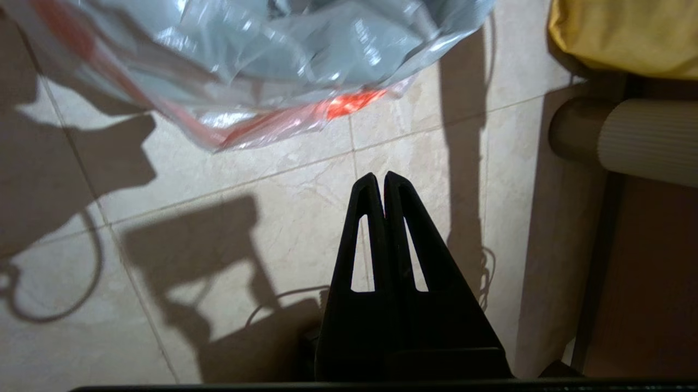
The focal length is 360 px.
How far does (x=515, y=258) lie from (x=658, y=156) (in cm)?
34.2

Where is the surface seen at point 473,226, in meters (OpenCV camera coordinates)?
(0.254, 0.053, 0.713)

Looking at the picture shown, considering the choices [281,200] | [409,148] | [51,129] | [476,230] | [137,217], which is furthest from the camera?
[476,230]

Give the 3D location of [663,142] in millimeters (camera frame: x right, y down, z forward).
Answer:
(556, -102, 616)

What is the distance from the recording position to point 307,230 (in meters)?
0.50

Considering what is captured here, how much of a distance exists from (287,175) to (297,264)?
5.28 inches

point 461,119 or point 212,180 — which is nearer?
point 212,180

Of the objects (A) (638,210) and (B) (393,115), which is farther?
(A) (638,210)

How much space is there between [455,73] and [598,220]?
77.4 cm

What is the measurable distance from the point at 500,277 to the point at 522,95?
16.20 inches

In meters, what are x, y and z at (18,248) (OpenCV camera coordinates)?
(-0.314, 0.046, 0.340)

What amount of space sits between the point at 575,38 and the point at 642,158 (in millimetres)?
254

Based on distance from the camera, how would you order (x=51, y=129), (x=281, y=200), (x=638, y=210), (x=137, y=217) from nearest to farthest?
(x=51, y=129) → (x=137, y=217) → (x=281, y=200) → (x=638, y=210)

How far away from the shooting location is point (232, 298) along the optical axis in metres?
0.47

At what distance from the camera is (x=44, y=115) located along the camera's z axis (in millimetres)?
322

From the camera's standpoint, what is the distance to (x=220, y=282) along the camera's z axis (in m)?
0.46

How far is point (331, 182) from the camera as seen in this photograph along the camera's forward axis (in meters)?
0.50

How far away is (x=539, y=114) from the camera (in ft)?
2.39

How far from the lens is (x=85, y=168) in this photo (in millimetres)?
349

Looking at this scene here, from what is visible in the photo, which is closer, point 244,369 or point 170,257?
point 170,257

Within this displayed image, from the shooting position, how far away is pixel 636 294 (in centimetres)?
101.3

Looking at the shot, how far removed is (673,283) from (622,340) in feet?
0.84

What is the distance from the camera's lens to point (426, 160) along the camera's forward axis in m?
0.59
